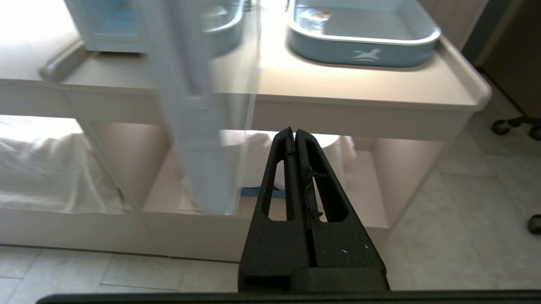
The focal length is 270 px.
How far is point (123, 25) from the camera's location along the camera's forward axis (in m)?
0.60

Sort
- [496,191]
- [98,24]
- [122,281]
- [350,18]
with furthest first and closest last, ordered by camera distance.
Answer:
[496,191] → [122,281] → [350,18] → [98,24]

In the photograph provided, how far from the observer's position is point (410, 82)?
56.2 centimetres

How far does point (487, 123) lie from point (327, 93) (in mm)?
1762

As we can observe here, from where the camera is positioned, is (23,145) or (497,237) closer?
(23,145)

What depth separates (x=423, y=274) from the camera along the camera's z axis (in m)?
1.18

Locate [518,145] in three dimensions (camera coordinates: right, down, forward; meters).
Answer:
(1.483, -0.041, 1.630)

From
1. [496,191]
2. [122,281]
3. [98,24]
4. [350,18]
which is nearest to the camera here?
[98,24]

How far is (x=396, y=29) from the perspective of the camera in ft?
2.42

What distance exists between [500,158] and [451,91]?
4.648ft

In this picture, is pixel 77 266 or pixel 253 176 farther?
pixel 77 266

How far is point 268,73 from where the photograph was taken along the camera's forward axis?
572 mm

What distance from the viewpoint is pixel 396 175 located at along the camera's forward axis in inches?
33.39

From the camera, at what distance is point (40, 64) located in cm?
58.1

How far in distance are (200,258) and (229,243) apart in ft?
0.73

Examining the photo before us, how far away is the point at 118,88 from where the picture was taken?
20.96 inches

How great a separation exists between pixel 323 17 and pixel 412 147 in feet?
1.37

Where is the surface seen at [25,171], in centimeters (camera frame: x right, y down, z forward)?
(-81.1, 6.4, 90.3)

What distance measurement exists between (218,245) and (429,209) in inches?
41.23

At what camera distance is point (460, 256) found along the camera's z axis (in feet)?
4.04

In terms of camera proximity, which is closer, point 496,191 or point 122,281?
point 122,281

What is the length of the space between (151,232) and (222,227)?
11.26 inches

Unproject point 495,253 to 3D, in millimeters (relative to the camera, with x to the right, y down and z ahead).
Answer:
(1028, 462, 1246)
